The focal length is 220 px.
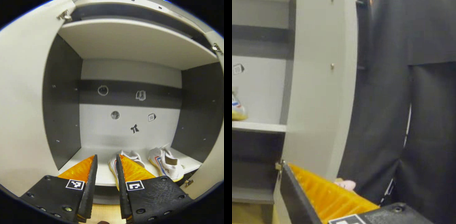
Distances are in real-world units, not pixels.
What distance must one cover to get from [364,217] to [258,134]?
2.316ft

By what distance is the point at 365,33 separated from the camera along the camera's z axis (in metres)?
1.14

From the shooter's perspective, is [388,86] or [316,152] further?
[388,86]

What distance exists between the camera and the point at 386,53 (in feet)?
3.94

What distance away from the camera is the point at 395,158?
4.356ft

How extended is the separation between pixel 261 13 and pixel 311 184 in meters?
0.74

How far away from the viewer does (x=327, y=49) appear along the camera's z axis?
291 millimetres

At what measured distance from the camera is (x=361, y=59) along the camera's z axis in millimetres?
1150

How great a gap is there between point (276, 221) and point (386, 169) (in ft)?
2.90

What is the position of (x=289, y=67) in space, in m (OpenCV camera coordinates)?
(-0.167, -0.159, 0.650)

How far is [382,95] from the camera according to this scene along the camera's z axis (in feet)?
4.01

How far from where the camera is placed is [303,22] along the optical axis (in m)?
0.41

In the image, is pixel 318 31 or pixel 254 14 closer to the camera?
pixel 318 31

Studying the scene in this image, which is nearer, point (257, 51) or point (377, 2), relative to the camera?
point (257, 51)

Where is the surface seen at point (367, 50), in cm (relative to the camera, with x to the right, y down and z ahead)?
(15.1, -35.7, 115.8)

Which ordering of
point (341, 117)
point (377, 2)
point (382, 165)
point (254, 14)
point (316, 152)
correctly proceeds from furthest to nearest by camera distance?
point (382, 165) > point (377, 2) > point (254, 14) > point (316, 152) > point (341, 117)

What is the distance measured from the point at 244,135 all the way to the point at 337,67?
0.58 m

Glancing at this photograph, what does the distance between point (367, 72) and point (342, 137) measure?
96.3 centimetres

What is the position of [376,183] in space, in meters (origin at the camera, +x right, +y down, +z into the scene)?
(0.257, 0.495, 1.323)

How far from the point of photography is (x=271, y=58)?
0.70 meters

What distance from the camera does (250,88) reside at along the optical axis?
693 mm

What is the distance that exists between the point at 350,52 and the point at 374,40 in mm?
1005

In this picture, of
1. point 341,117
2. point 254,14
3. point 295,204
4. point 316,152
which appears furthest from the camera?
point 254,14
